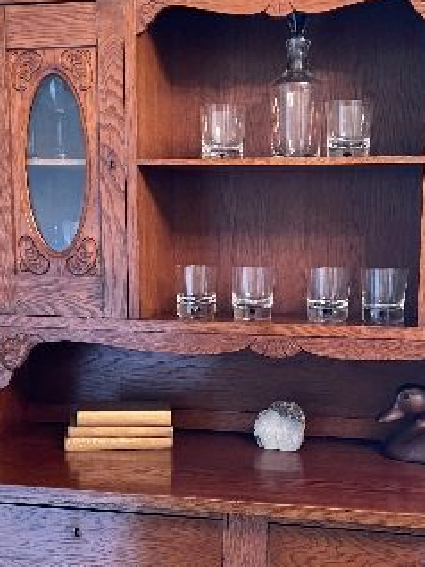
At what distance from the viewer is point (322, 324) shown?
5.88 feet

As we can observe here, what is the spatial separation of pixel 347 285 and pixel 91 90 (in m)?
0.61

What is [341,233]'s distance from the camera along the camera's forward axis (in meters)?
2.05

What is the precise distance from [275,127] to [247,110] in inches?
6.9

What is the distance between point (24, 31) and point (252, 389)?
0.86 metres

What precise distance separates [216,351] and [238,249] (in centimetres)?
36

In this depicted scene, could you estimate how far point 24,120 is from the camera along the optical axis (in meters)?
1.91

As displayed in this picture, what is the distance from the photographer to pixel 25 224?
1910mm

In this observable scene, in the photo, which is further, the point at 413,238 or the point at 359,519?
the point at 413,238

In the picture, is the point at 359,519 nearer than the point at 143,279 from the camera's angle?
Yes

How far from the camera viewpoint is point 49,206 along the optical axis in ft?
6.28

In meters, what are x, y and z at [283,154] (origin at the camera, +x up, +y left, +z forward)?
(0.25, -0.14, 1.91)

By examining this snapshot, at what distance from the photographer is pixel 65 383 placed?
221cm

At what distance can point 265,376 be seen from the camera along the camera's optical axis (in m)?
2.11

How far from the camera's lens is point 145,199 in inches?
75.2

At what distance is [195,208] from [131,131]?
0.32m

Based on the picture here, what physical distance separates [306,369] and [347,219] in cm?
33

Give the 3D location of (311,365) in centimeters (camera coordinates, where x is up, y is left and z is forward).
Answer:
(-18, -22, 209)

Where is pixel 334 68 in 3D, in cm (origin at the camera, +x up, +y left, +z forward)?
(44, -25, 205)

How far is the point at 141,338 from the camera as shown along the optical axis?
185 centimetres
